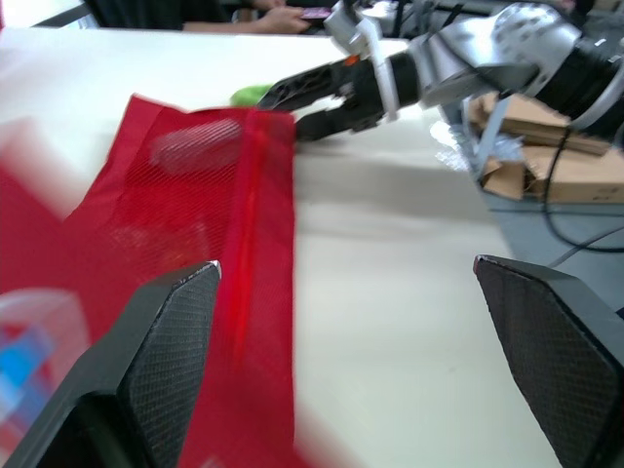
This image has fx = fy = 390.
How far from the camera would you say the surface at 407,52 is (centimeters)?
Somewhere near 32.0 cm.

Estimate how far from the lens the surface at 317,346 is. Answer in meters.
0.229 m from the camera.

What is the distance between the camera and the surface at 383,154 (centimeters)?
38.1 cm.

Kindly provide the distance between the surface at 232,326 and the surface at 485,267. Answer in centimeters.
roughly 15.9 cm

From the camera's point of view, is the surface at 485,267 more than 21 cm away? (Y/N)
N

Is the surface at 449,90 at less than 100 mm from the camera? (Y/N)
N

